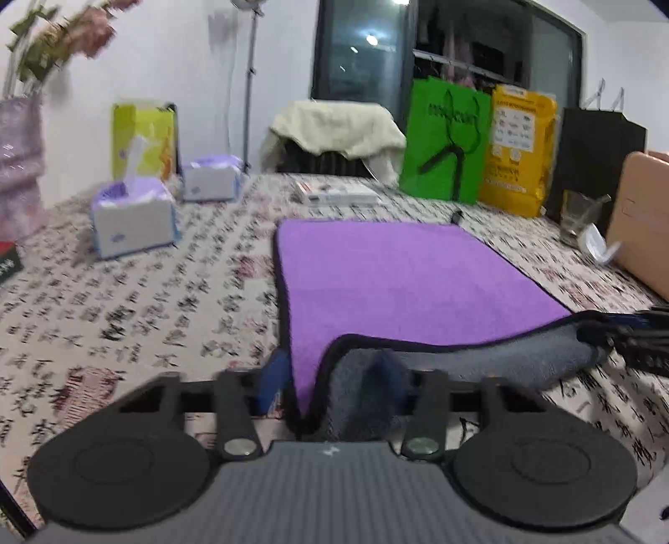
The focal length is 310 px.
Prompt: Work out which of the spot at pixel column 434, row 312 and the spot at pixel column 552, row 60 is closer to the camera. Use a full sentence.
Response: In this photo, of the spot at pixel column 434, row 312 and the spot at pixel column 552, row 60, the one closer to the camera is the spot at pixel column 434, row 312.

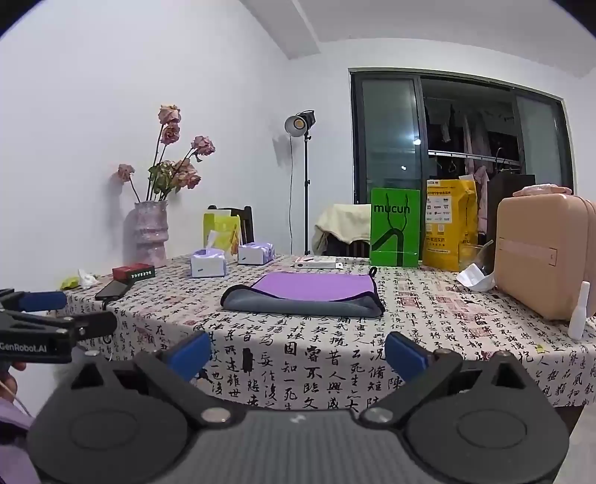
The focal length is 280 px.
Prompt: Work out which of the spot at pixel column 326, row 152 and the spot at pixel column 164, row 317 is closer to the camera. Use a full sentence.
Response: In this photo, of the spot at pixel column 326, row 152 and the spot at pixel column 164, row 317, the one closer to the camera is the spot at pixel column 164, row 317.

